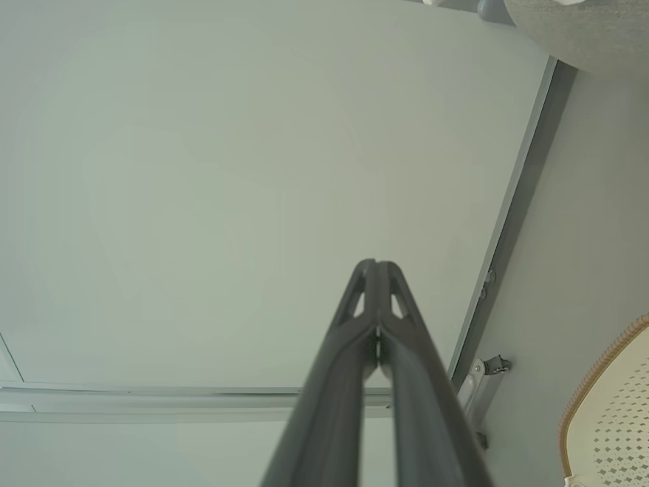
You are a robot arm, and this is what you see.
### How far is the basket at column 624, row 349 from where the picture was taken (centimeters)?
Around 36.9 cm

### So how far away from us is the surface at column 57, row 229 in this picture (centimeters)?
Around 80.3 cm

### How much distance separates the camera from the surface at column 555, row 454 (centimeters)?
Around 66.1 cm

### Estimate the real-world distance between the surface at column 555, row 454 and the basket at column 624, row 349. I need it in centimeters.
Around 43.3 cm

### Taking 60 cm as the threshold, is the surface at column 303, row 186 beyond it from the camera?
Yep

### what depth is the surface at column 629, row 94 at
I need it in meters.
Around 0.526 m

